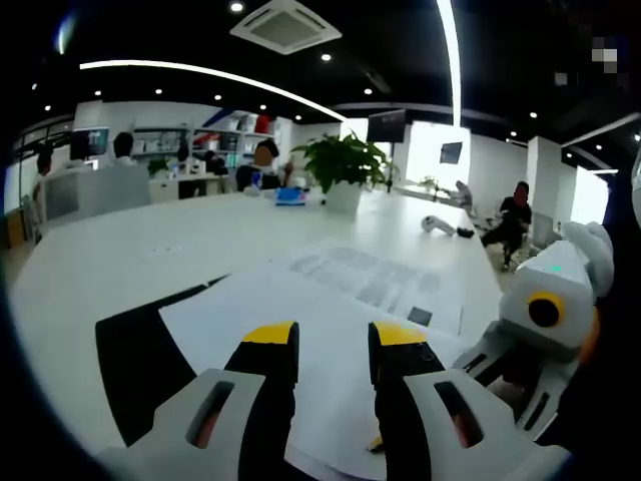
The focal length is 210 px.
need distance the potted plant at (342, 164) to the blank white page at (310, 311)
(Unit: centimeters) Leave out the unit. 59.4
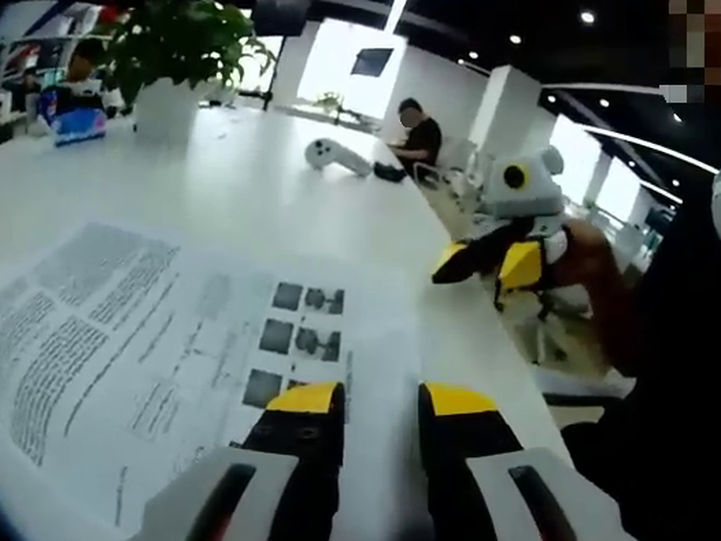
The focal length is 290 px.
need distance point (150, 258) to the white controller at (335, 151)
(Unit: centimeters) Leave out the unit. 42.6
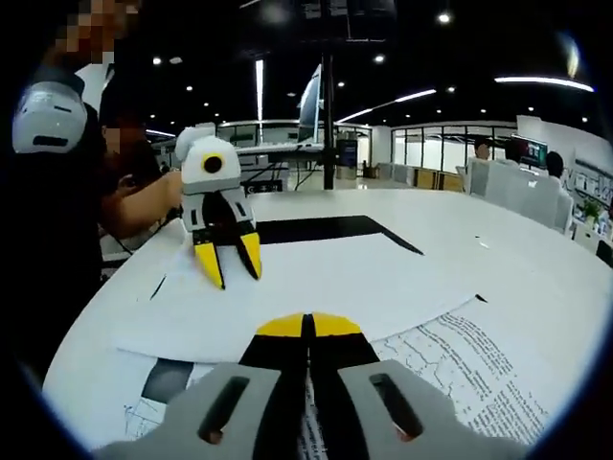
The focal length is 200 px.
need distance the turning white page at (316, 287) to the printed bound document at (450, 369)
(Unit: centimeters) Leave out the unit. 13.5
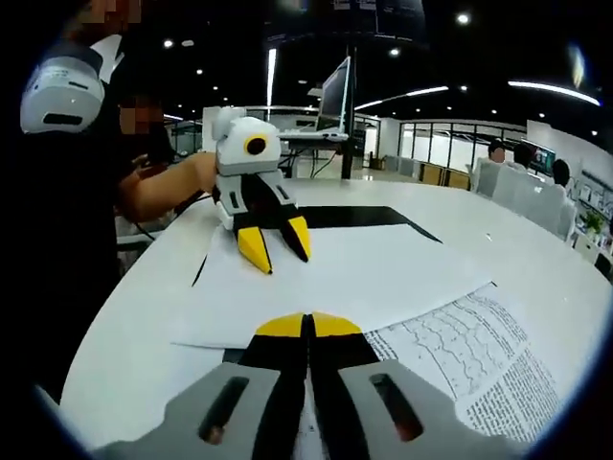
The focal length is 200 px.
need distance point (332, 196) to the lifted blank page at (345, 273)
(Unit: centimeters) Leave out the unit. 30.5
